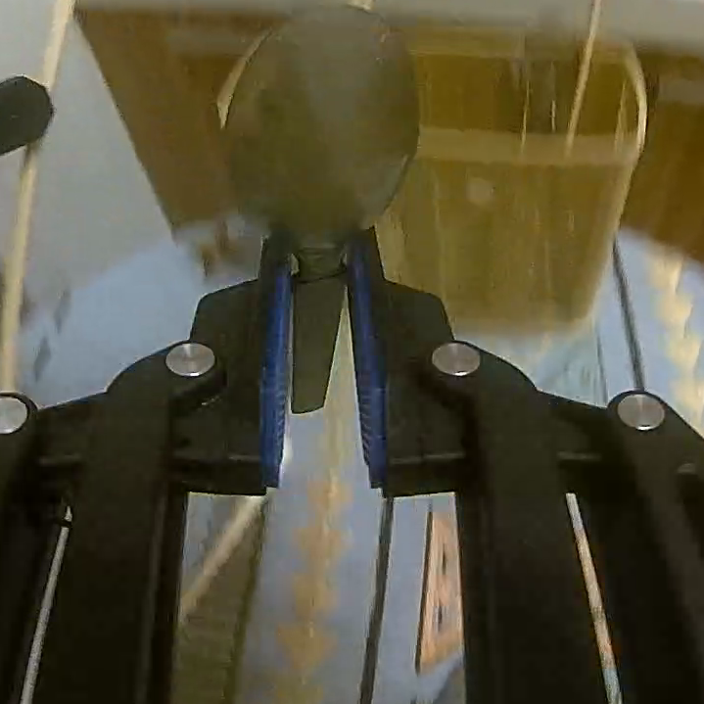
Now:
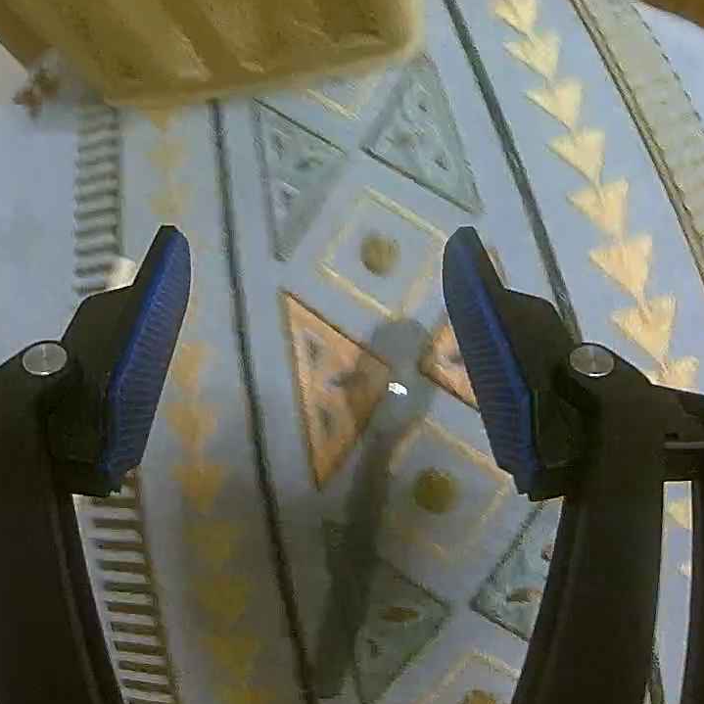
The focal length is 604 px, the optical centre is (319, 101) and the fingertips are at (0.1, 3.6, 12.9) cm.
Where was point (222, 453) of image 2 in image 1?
[337, 625]
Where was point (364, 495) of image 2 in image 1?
[457, 686]
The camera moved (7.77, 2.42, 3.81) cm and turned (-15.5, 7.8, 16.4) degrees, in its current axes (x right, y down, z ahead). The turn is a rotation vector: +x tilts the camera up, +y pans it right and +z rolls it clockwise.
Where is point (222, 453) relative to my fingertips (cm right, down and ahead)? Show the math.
Same point in image 1: (337, 625)
Lens distortion: too large to triangulate
Depth: about 22.1 cm
Right of the camera: about -4.1 cm
Down from the camera: about 14.9 cm
Offset = (right, down, depth) - fingertips = (-4.1, 14.9, 22.1) - (0.1, 3.6, 12.9) = (-4.2, 11.3, 9.2) cm
Between the fingers? no
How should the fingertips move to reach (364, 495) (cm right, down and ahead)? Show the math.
Same point in image 1: (457, 686)
Lens distortion: too large to triangulate
Depth: about 19.8 cm
Right of the camera: about 1.8 cm
Down from the camera: about 15.3 cm
Offset = (right, down, depth) - fingertips = (1.8, 15.3, 19.8) - (0.1, 3.6, 12.9) = (1.7, 11.7, 6.9) cm
Between the fingers? no
